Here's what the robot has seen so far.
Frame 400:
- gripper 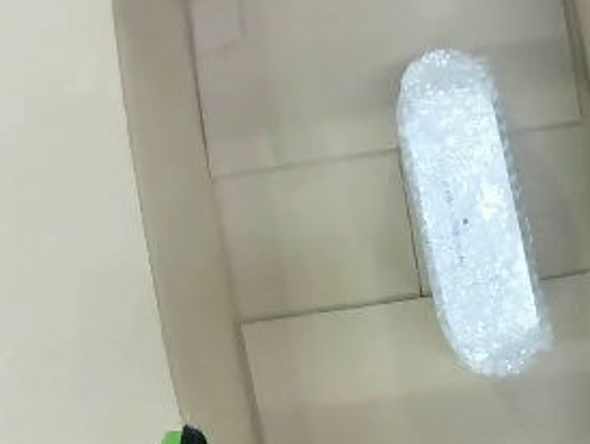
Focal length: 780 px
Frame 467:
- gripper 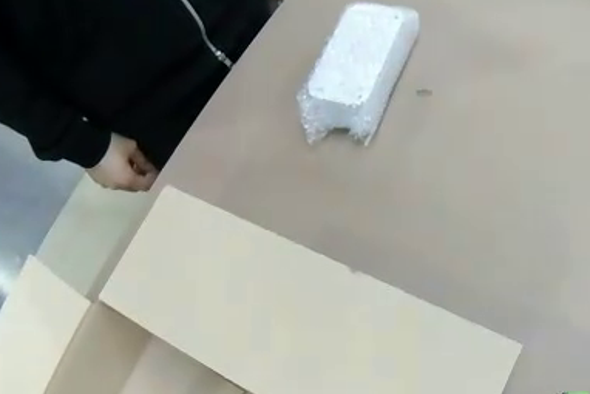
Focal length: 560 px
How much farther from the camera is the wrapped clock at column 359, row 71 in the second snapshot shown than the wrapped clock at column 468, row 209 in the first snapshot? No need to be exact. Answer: 165 mm
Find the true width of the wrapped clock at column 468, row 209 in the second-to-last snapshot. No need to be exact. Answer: 53 mm
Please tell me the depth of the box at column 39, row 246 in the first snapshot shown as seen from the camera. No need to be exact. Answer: 390 mm
